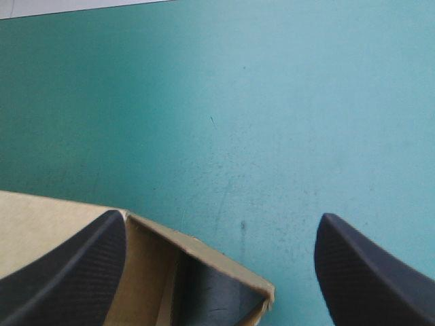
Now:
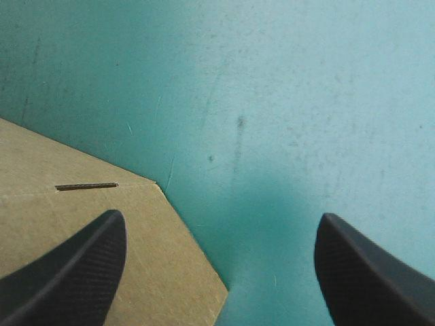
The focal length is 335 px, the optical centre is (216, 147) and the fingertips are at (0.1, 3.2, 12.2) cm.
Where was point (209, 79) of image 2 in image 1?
[218, 196]
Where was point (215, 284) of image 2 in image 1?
out of view
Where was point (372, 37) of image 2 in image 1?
[325, 164]
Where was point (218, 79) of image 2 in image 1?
[225, 196]
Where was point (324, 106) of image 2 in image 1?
[299, 212]
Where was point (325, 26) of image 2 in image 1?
[293, 158]
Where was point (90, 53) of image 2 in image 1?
[134, 182]
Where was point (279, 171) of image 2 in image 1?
[274, 261]
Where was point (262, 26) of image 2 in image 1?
[252, 159]
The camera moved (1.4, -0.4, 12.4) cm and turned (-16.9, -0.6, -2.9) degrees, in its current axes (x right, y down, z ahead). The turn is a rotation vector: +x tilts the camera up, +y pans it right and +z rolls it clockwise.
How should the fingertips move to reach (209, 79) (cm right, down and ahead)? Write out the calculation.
Same point in image 1: (218, 196)
Lens distortion: small
Corrected for the turn = (218, 196) rotated by (16.9, 0.6, 2.9) degrees = (222, 97)
Disparity in y = 97 − 79 = 18 px
Pixels from centre = 97 − 147 = -50 px
Depth = (focal length × move down − pixels from centre × move ahead) / disparity = (335 × (-0.4) − (-50) × 12.4) / 18 = (-134 − (-620)) / 18 = 486 / 18 = 27.0 cm
Right of the camera = (x − centre x) × depth / focal length = (209 − 216) × 27.0 / 335 = -0.6 cm
Down from the camera = (y − centre y) × depth / focal length = (79 − 147) × 27.0 / 335 = -5.5 cm
Offset = (right, down, depth) − fingertips = (-0.6, -5.5, 27.0) − (0.1, 3.2, 12.2) = (-0.7, -8.7, 14.8) cm
Between the fingers? no
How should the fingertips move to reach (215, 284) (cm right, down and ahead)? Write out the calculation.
Same point in image 1: out of view, so can't triangulate
Depth ≈ 24.4 cm
Right of the camera = (x − centre x) × depth / focal length = (215 − 216) × 24.4 / 335 = -0.1 cm
Down from the camera = (y − centre y) × depth / focal length = (284 − 147) × 24.4 / 335 = 10.0 cm
Offset = (right, down, depth) − fingertips = (-0.1, 10.0, 24.4) − (0.1, 3.2, 12.2) = (-0.2, 6.8, 12.2) cm
Between the fingers? no
